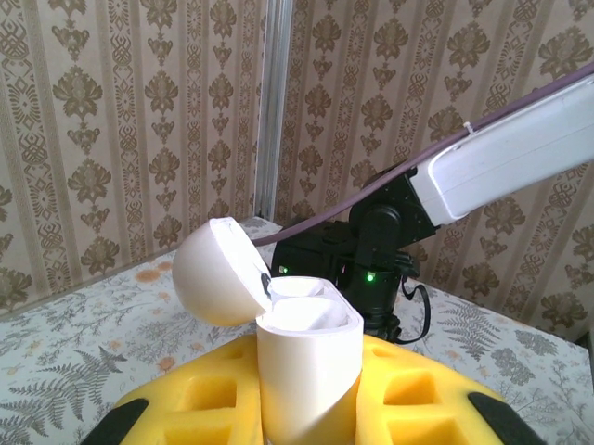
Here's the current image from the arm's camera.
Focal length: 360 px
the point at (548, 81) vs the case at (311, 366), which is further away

the point at (548, 81)

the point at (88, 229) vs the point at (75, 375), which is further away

the point at (88, 229)

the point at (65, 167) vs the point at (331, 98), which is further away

the point at (331, 98)

